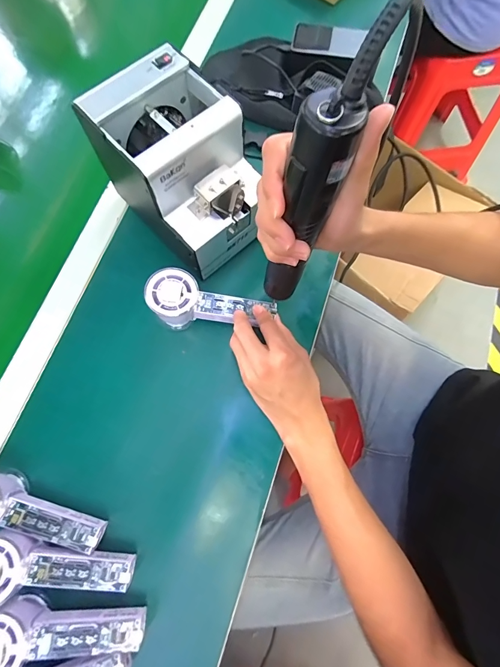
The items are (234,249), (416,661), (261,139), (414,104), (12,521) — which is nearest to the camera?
(416,661)

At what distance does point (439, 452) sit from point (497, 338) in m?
1.11

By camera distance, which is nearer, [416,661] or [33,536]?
[416,661]

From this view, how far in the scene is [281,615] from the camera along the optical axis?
51.7 centimetres

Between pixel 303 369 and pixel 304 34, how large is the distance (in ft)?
1.70

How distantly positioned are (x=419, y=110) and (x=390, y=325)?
987 millimetres

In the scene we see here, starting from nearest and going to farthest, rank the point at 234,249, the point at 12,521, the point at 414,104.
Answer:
the point at 12,521, the point at 234,249, the point at 414,104

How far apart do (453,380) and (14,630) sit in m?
0.62

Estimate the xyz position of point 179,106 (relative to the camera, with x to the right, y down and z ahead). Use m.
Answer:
(-0.081, -0.263, 0.398)

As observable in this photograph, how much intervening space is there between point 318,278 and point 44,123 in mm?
499

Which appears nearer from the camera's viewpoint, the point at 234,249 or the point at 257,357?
the point at 257,357

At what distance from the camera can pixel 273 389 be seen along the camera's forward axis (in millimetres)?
348

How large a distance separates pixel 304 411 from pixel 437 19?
112.7 centimetres

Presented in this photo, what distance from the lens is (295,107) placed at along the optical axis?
1.625ft

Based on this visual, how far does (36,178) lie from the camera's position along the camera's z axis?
59.1 cm

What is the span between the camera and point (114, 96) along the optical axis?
344 millimetres

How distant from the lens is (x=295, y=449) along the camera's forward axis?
35.7 cm

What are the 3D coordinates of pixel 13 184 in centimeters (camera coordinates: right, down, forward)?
(-38.8, -24.4, 56.3)

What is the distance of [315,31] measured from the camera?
0.51m

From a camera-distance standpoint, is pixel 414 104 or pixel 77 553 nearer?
pixel 77 553

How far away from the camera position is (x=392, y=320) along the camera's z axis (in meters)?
0.62

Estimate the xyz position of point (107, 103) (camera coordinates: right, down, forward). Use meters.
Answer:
(-0.142, -0.230, 0.343)

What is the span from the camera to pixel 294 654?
1.03 m
